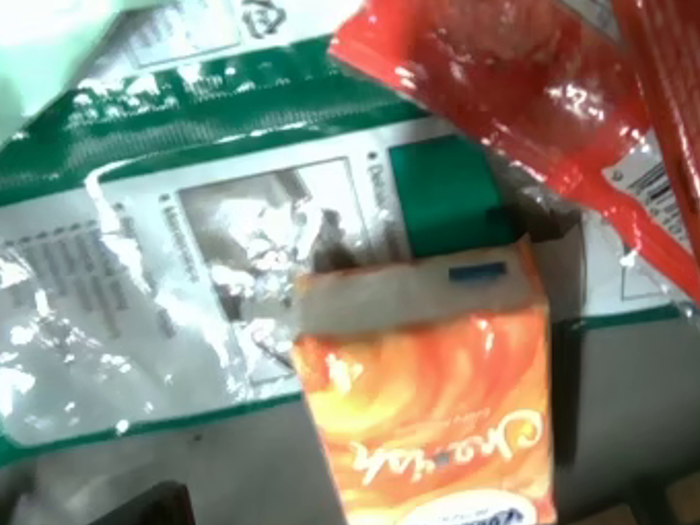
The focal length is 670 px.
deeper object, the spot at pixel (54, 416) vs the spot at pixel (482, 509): spot at pixel (54, 416)
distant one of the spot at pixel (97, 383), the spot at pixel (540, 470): spot at pixel (97, 383)
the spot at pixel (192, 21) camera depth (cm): 13.9
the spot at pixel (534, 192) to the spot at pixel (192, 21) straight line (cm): 7.7
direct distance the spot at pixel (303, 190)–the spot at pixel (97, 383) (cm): 7.2
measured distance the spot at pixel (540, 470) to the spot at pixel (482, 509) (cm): 1.8
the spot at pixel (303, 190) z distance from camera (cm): 15.0
